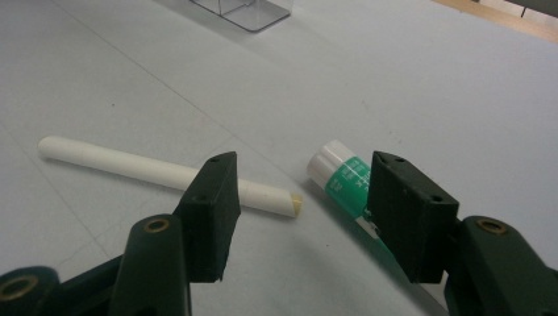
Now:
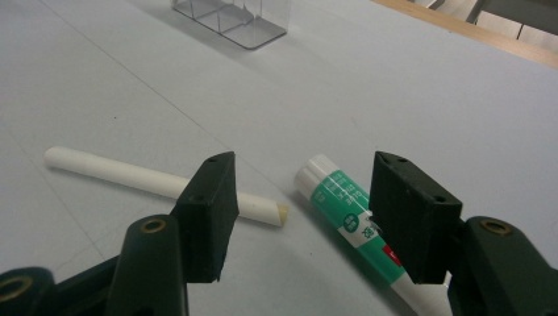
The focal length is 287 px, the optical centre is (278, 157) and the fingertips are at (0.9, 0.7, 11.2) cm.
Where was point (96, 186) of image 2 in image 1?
[96, 178]
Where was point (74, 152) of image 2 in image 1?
[70, 141]
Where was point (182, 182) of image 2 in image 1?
[187, 171]
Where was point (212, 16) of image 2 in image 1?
out of view
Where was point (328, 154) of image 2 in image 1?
[342, 140]
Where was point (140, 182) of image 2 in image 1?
[142, 172]
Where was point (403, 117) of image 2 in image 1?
[416, 101]
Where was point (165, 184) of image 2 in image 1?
[169, 175]
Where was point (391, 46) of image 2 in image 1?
[400, 27]
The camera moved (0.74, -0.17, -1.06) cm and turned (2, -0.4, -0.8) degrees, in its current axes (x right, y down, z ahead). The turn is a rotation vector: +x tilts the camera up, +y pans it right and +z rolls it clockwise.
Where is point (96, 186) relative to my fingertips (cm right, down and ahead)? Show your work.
Same point in image 1: (96, 178)
Lens distortion: small
With the camera's turn undone = (96, 178) rotated by (-2, 0.4, 0.8) degrees = (98, 185)
Parallax in x = 98 − 96 = 2 px, too small to triangulate
Estimated depth ≈ 16.8 cm
Right of the camera = (x − centre x) × depth / focal length = (96 − 278) × 16.8 / 287 = -10.7 cm
Down from the camera = (y − centre y) × depth / focal length = (186 − 157) × 16.8 / 287 = 1.7 cm
From the fingertips = (right, down, depth) − fingertips = (-10.7, 1.7, 16.8) − (0.9, 0.7, 11.2) = (-11.6, 1.0, 5.6) cm
Between the fingers? no
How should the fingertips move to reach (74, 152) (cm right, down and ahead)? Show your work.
Same point in image 1: (70, 141)
Lens distortion: small
With the camera's turn undone = (70, 141) rotated by (-2, 0.4, 0.8) degrees = (74, 148)
Parallax in y = 148 − 152 = -4 px, too small to triangulate
Estimated depth ≈ 16.8 cm
Right of the camera ≈ -12.1 cm
Down from the camera ≈ -0.3 cm
From the fingertips = (right, down, depth) − fingertips = (-12.1, -0.3, 16.8) − (0.9, 0.7, 11.2) = (-13.0, -1.0, 5.6) cm
Between the fingers? no
